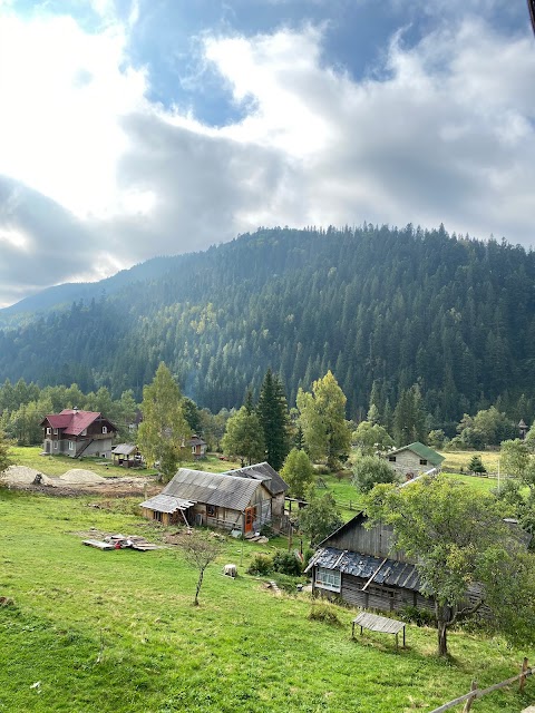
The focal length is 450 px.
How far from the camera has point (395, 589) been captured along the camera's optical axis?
26594 mm

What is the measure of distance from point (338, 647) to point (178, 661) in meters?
6.72

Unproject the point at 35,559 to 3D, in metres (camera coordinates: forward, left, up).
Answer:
(24.30, 12.45, -10.89)

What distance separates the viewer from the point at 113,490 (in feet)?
170

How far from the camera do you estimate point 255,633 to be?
719 inches

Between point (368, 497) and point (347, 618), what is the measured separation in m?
7.60

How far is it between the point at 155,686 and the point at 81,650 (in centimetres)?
304

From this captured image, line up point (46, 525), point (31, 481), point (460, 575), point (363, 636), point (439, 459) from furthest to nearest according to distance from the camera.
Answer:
point (439, 459) → point (31, 481) → point (46, 525) → point (363, 636) → point (460, 575)

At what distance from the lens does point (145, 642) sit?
15898 millimetres

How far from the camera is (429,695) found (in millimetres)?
14531

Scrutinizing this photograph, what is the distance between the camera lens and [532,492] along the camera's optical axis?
40406 millimetres

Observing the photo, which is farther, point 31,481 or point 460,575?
point 31,481

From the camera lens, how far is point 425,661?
1759 cm

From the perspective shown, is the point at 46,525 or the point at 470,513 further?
the point at 46,525

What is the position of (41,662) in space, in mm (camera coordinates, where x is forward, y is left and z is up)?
(14289, 7109, -9637)

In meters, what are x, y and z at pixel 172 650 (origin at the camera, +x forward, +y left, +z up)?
(15.70, 3.30, -10.16)

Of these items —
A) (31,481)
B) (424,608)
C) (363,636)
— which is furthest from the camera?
(31,481)

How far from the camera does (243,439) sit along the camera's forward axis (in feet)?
213

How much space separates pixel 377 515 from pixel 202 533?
79.2 feet

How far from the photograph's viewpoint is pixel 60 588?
65.8ft

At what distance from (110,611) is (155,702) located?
241 inches

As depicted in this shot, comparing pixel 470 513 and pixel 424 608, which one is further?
pixel 424 608

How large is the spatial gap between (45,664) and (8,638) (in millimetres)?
2097
